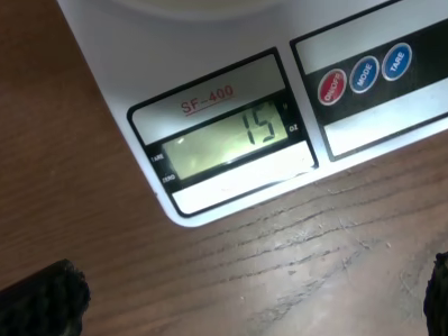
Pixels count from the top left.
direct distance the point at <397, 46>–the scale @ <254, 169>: 3.1 inches.
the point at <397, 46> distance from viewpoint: 5.6 inches.
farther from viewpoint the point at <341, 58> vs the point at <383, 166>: The point at <383, 166>.
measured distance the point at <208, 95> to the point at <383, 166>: 3.7 inches.
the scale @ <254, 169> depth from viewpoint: 6.4 inches.
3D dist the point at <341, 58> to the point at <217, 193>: 3.1 inches.
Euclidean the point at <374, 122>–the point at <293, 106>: 1.4 inches.
